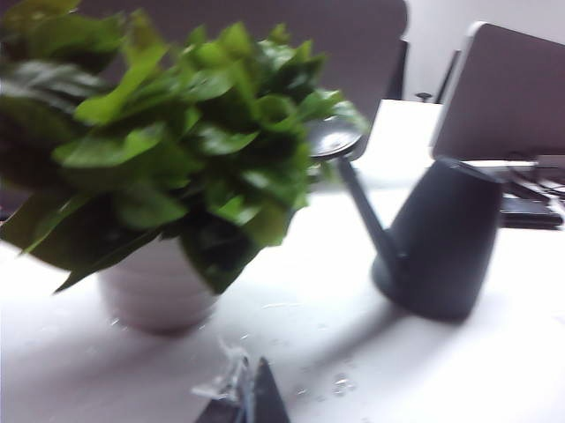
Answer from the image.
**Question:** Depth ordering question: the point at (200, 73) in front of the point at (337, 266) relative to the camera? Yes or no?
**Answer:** Yes

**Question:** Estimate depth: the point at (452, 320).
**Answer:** About 478 mm from the camera.

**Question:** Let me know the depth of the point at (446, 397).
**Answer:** 374 mm from the camera.

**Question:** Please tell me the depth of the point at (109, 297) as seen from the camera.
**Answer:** Approximately 364 mm.

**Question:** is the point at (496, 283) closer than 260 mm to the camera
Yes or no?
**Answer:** No

